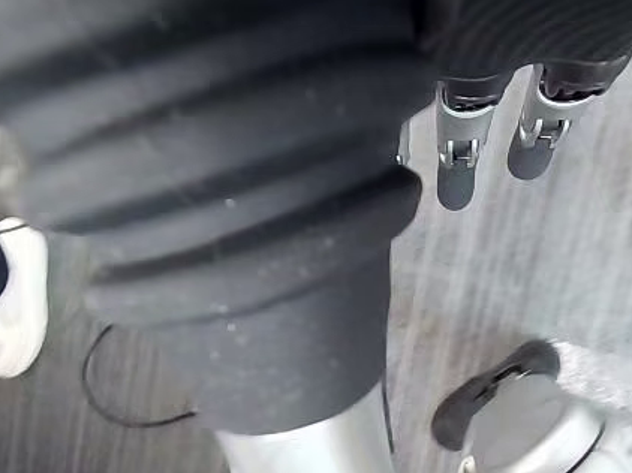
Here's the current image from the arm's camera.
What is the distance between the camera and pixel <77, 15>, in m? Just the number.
0.041

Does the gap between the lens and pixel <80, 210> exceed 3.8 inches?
No.

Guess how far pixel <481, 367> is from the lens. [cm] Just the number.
58.1

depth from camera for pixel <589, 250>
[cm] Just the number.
55.1

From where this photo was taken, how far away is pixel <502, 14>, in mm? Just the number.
90

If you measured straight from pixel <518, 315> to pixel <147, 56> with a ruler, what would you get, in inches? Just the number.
24.0

